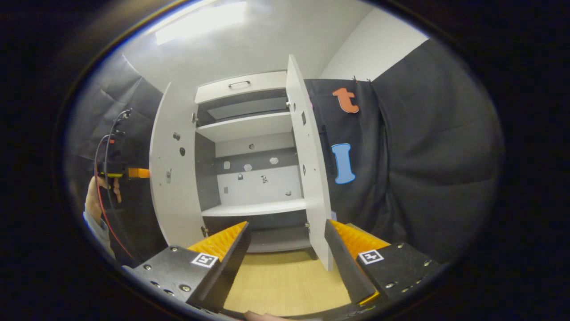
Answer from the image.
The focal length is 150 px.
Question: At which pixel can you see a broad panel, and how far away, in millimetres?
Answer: x=171, y=173, 386 mm

